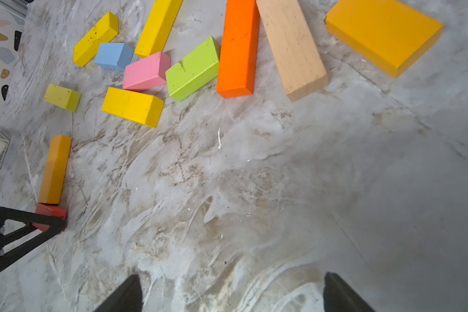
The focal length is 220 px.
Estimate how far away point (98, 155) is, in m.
0.29
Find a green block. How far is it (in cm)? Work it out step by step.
Location: (189, 75)
Edge pixels: (169, 91), (219, 51)
Apparent span = √((219 − 169)² + (91 − 51)²) = 64 px
Physical span ≈ 6.1 cm
Depth = focal length × physical span ÷ apparent span = 220 × 6.1 ÷ 64 = 21.0 cm
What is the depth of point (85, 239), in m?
0.27
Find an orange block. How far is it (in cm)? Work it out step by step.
Location: (237, 68)
Edge pixels: (222, 39), (257, 43)
Apparent span = √((257 − 222)² + (43 − 39)²) = 35 px
Physical span ≈ 3.1 cm
Depth = focal length × physical span ÷ apparent span = 220 × 3.1 ÷ 35 = 19.5 cm
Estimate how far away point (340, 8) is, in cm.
14.9
